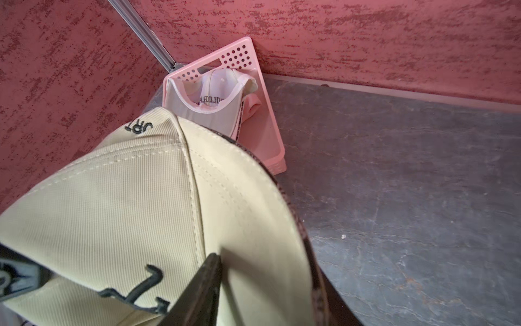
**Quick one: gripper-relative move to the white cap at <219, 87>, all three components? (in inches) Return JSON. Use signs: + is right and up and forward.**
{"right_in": -3.9, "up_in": 1.3, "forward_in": 16.5}

